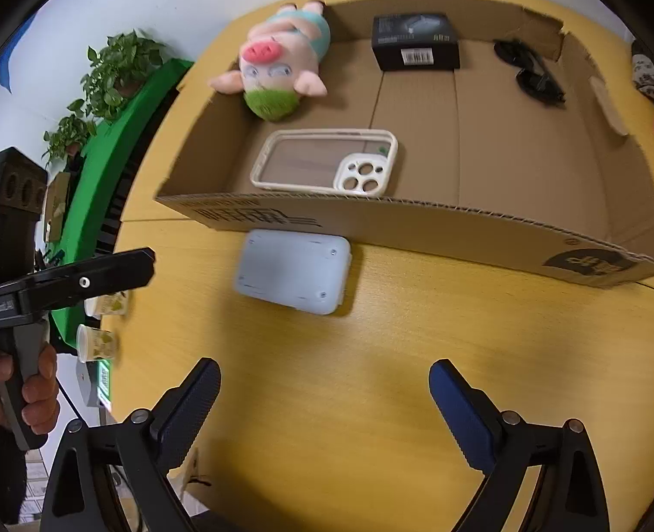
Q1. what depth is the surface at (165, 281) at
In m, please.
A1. about 0.318 meters

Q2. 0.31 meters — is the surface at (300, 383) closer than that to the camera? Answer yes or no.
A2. yes

